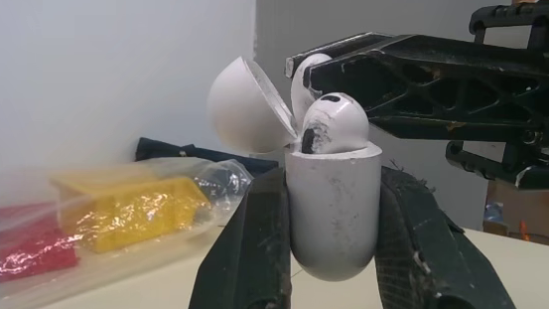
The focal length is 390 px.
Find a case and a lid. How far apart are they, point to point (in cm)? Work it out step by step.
Case: at (333, 217), depth ≈ 7.7 cm
Lid: at (239, 106), depth ≈ 8.6 cm
Offset across the image ≈ 3.0 cm
Depth offset = 8.6 - 7.7 = 0.9 cm
Straight-line distance = sqrt(offset across the image^2 + depth offset^2) = sqrt(3.0^2 + 0.9^2) = 3.1 cm
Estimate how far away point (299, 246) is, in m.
0.08
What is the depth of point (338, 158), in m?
0.08
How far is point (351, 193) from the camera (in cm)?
7.7
